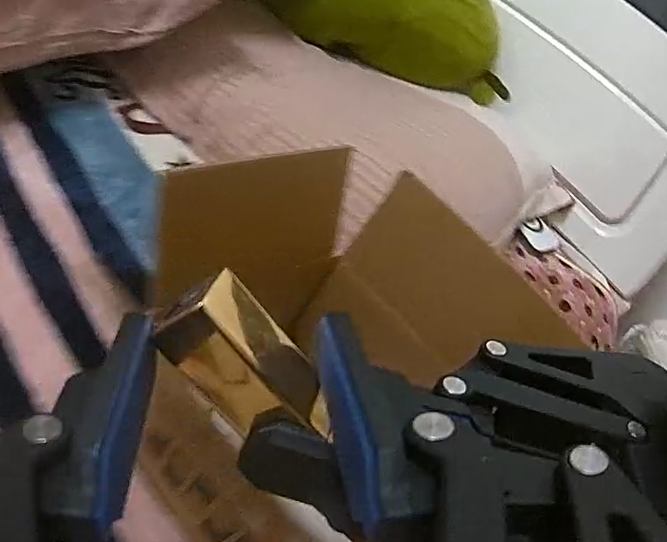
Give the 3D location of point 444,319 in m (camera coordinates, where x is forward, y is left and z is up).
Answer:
(0.303, -0.064, -0.029)

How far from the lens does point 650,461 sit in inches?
4.85

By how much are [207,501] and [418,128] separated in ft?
1.438

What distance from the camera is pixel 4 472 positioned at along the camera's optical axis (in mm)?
67

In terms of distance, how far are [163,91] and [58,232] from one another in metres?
0.222

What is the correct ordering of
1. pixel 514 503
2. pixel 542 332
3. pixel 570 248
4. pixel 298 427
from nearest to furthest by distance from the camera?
1. pixel 514 503
2. pixel 298 427
3. pixel 542 332
4. pixel 570 248

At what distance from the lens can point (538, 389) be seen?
157mm

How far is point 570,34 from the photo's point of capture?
2.142 ft

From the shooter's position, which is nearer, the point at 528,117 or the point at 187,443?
the point at 187,443

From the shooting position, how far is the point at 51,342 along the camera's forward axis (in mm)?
309

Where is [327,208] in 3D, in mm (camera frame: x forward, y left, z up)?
(305, 3, 35)

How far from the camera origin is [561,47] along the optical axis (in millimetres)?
666

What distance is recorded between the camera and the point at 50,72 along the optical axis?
0.499 m

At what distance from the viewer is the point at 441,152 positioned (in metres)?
0.535

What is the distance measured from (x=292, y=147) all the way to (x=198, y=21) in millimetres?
223

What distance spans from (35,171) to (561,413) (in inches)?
16.94

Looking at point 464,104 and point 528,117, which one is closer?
point 464,104

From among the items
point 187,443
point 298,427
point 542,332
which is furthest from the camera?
point 542,332

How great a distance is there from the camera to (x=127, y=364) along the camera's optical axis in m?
0.098

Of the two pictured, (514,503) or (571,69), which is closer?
(514,503)

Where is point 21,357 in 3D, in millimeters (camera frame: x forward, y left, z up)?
(288, 189, -60)

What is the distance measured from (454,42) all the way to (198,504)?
593 mm

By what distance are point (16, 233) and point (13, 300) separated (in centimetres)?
6.5
